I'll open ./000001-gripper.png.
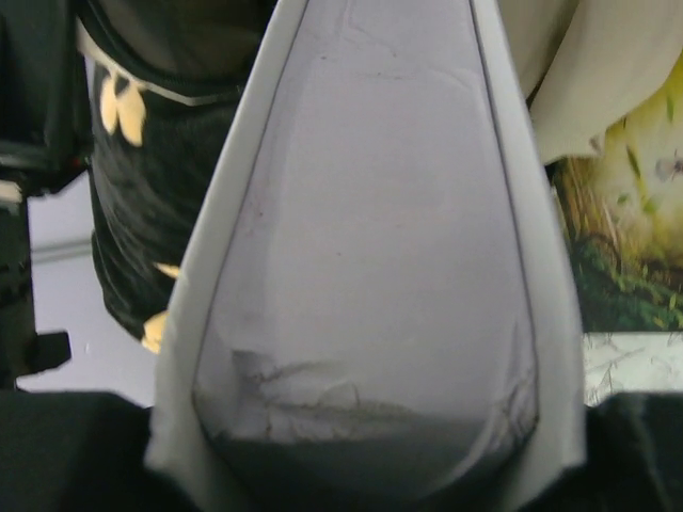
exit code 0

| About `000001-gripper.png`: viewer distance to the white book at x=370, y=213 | 8.6 cm |
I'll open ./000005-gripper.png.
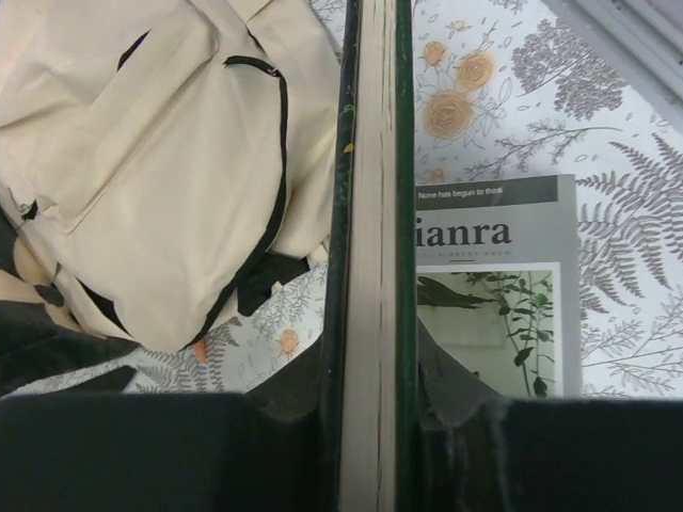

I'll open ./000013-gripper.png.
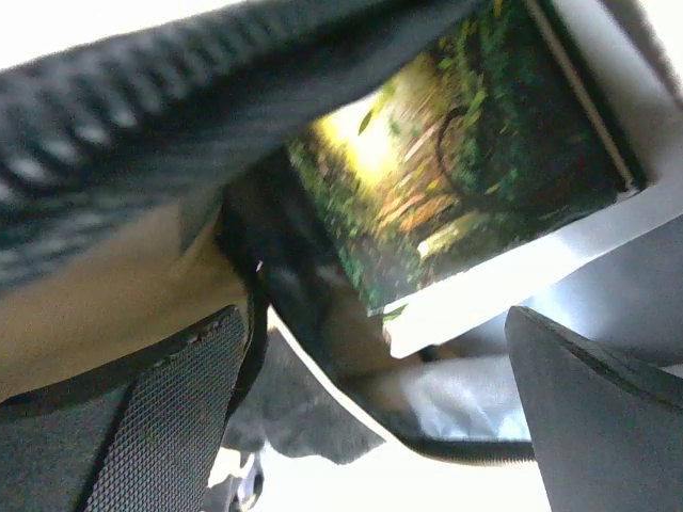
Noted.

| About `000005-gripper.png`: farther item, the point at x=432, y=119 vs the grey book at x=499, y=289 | the point at x=432, y=119 |
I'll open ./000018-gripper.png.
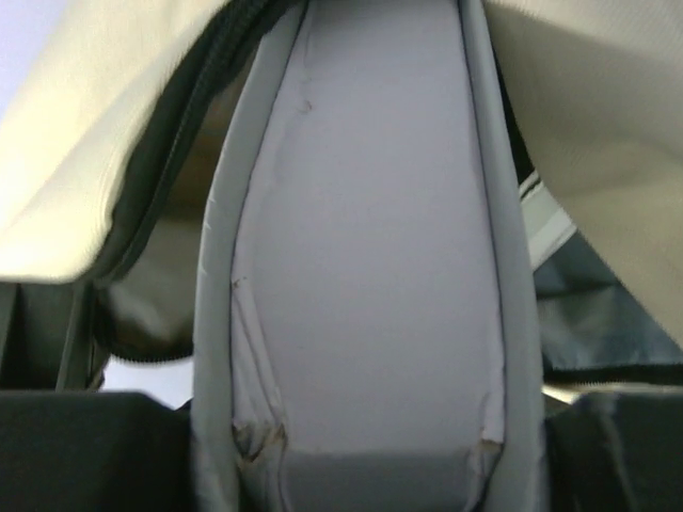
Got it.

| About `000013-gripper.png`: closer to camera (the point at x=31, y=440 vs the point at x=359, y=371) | the point at x=31, y=440 |
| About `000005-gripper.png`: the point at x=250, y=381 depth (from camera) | 42.1 cm |
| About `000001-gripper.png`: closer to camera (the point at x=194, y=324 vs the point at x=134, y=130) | the point at x=194, y=324 |
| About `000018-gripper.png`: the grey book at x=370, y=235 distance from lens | 9.3 cm |
